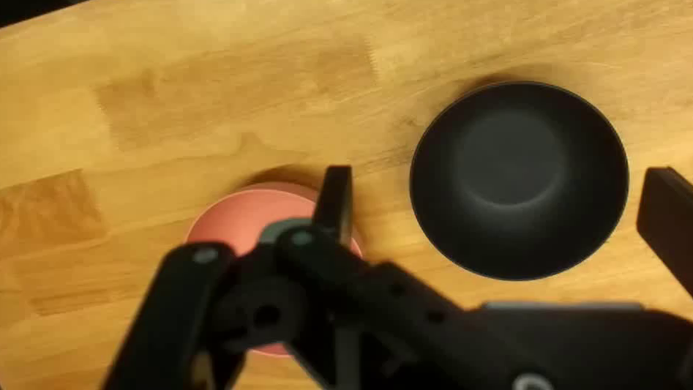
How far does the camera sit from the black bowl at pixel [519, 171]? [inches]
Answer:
19.0 in
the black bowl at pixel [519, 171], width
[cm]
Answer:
17.2 cm
